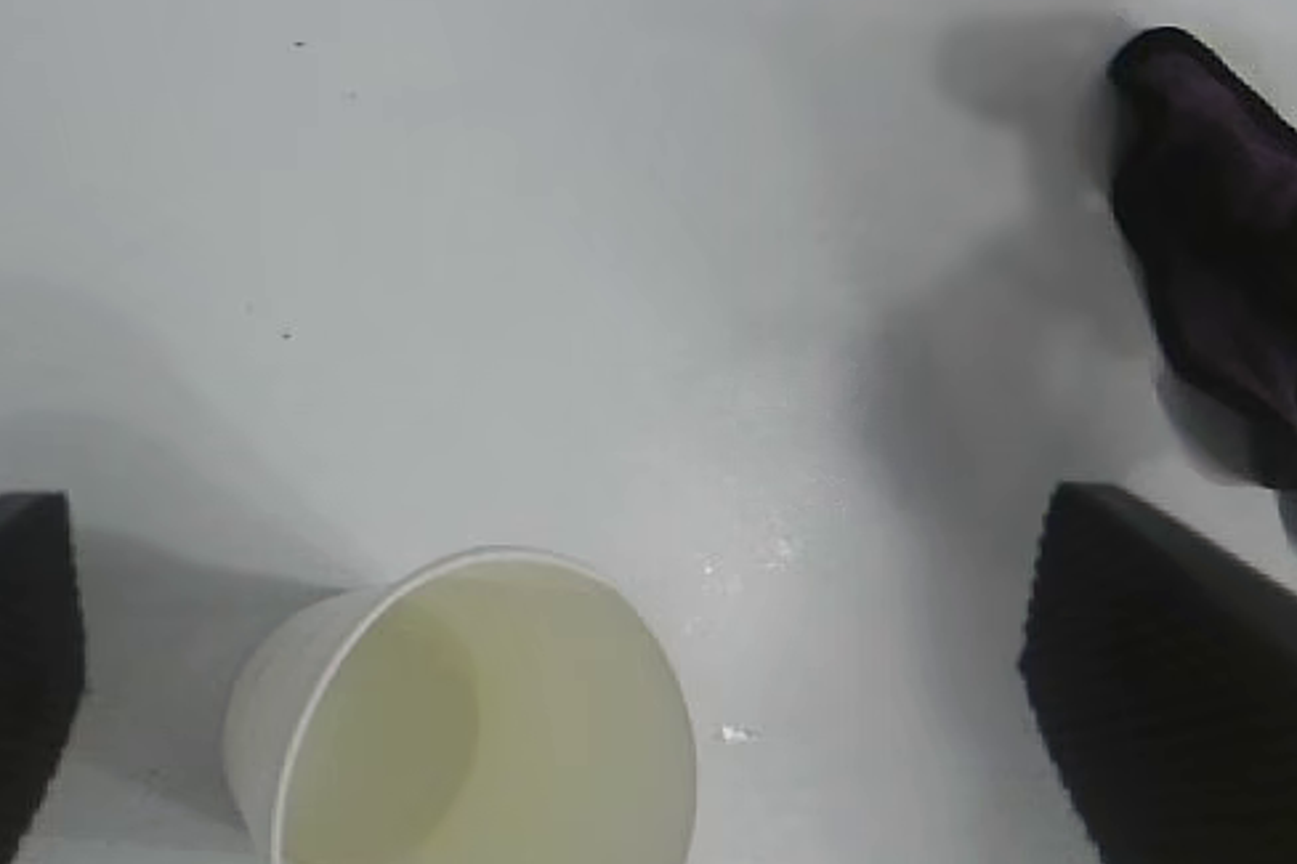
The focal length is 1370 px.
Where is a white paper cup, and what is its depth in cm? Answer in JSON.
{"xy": [461, 743], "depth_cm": 28.4}
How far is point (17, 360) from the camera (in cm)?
26.1
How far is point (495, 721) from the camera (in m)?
0.281
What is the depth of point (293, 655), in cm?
24.8
